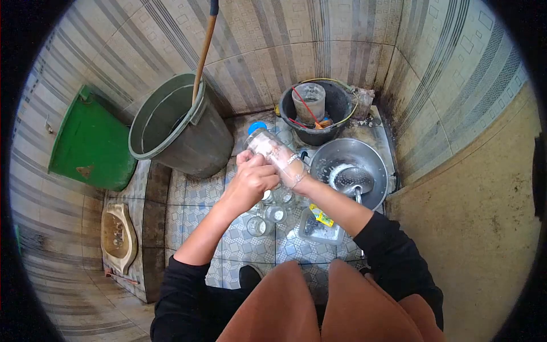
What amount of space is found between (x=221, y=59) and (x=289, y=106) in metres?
0.36

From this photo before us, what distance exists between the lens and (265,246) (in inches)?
27.36

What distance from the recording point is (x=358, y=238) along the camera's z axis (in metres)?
0.31

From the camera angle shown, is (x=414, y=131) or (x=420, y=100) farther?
(x=414, y=131)

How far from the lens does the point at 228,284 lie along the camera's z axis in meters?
0.67

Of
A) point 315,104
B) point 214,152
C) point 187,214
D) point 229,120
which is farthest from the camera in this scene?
point 229,120

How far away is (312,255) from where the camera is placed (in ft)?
2.12

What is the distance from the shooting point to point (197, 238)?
0.935 feet

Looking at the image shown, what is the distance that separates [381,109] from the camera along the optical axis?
75.1 cm

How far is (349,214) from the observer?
0.30m

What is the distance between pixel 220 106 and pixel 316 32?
0.58 metres

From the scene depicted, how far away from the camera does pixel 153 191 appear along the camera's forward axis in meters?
0.77

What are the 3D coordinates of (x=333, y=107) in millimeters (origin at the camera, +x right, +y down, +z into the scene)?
(255, -313, 733)

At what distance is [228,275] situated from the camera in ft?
2.24

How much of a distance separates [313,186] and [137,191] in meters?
0.93

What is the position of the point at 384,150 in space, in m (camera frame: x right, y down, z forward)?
(0.509, -0.122, 0.719)

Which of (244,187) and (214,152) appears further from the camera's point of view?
(214,152)

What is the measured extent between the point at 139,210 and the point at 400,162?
50.59 inches

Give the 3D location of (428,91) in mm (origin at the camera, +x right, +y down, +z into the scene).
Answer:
(459, -262, 337)

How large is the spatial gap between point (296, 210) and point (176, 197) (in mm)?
655

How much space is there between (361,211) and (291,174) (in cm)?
14.8

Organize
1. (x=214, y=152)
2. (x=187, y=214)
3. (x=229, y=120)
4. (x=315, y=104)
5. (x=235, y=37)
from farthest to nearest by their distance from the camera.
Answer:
(x=229, y=120), (x=187, y=214), (x=214, y=152), (x=315, y=104), (x=235, y=37)

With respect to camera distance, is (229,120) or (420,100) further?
(229,120)
